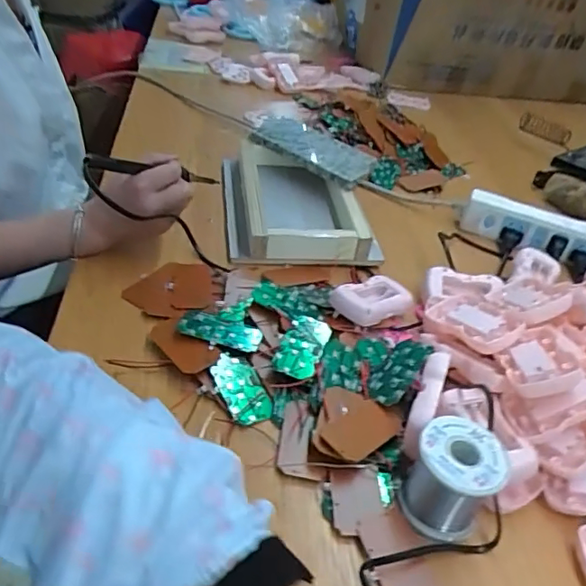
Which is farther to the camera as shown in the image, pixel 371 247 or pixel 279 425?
pixel 371 247

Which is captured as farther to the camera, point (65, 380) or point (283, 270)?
point (283, 270)

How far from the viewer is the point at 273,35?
129.4 centimetres

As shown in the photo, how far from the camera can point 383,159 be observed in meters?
0.855

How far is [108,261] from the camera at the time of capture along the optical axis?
0.579 metres

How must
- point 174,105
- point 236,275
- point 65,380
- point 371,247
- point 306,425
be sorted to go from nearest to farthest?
1. point 65,380
2. point 306,425
3. point 236,275
4. point 371,247
5. point 174,105

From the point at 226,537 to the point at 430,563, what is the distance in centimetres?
23.7

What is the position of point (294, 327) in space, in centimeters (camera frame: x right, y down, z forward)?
(0.1, 3.2, 51.5)

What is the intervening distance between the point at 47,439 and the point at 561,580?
365mm

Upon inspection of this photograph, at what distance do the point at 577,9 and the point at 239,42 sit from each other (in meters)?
0.734

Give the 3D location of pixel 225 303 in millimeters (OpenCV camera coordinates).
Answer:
(-66, 10, 548)

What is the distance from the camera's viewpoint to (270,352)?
505 millimetres

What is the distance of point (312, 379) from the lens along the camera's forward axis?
48.1 cm

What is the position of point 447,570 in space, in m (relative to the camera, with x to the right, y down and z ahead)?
(0.106, 0.190, 0.384)

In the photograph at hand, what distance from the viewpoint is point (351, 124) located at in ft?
2.918

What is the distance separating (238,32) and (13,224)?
891 millimetres

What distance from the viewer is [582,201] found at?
82.2 centimetres

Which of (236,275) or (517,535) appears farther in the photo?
(236,275)

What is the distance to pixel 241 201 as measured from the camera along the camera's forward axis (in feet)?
2.266

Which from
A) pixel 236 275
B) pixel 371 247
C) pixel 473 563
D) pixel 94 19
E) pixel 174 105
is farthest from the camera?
pixel 94 19

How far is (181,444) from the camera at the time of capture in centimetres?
22.6

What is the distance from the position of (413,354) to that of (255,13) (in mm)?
995

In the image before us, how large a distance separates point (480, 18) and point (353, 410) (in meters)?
0.988
